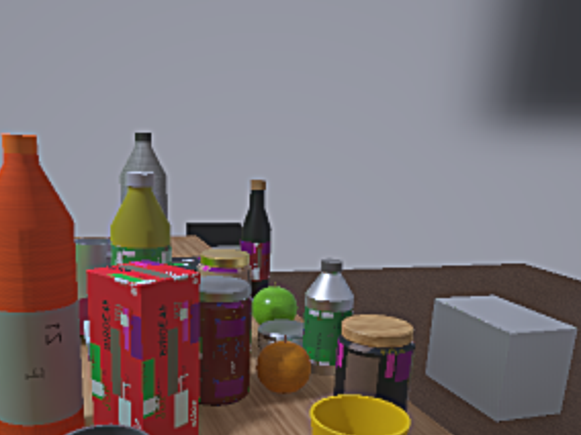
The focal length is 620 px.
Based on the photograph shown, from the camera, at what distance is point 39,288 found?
552 millimetres

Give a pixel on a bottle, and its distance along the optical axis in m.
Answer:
(258, 237), 1.199 m

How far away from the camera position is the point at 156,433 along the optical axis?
0.497 metres

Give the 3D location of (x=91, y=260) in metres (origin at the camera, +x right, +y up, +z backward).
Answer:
(-0.369, -0.080, -1.125)

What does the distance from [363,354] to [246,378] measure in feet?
0.553

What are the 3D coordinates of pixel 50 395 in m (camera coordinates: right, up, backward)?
(-0.233, -0.171, -0.567)

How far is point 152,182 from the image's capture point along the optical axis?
0.661 metres

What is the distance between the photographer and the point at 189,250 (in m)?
1.698

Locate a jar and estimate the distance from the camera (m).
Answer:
[224, 340], 0.704 m

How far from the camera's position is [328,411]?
0.567 metres

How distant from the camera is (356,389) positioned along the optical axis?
651 mm

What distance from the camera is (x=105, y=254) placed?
1.136m

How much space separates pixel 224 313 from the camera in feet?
2.294
